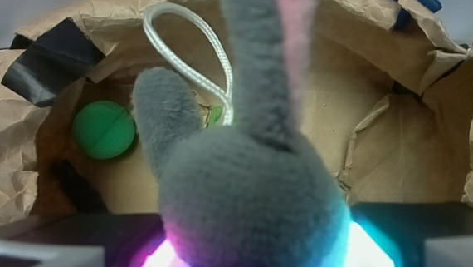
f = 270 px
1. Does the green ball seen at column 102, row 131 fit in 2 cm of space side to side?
Nope.
